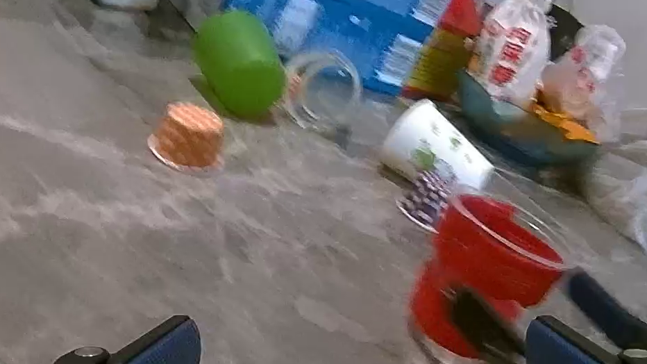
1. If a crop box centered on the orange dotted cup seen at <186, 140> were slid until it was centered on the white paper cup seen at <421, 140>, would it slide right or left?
right
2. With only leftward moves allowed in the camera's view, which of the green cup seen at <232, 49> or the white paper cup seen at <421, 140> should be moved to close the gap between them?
the white paper cup
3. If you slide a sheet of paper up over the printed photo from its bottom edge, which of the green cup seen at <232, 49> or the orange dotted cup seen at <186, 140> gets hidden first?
the orange dotted cup
